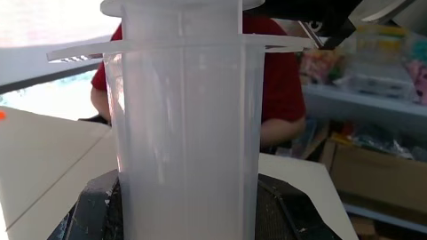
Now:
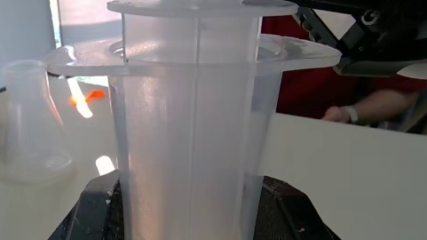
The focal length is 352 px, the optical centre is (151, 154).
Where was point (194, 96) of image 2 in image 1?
moved
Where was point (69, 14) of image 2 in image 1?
out of view
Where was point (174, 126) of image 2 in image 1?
moved
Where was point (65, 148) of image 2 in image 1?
out of view
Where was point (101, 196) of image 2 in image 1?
on the gripper
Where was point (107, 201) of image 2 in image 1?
on the gripper
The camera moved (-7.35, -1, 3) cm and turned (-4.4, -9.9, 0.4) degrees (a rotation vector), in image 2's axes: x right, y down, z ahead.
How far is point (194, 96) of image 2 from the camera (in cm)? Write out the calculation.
Match in image 1: it moved, so can't triangulate
Depth ≈ 7.0 cm
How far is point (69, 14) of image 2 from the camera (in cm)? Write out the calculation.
Match in image 1: out of view, so can't triangulate
Depth ≈ 102.9 cm
